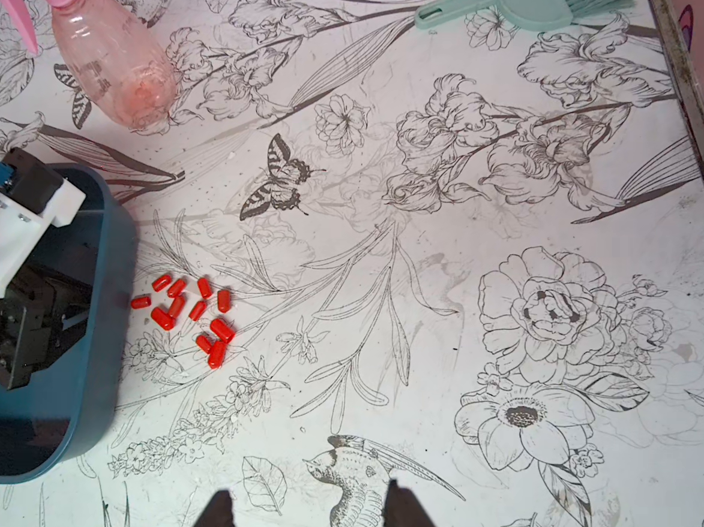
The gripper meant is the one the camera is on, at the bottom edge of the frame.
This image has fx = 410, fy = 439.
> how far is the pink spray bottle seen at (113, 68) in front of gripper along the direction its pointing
roughly 349 millimeters
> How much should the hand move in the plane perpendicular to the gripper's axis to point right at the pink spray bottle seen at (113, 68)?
left 183 millimeters and up 87 millimeters
